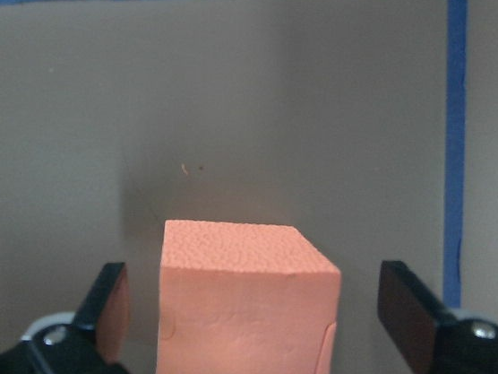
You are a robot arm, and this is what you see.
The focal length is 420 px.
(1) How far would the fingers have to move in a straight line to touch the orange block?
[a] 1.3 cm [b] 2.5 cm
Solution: b
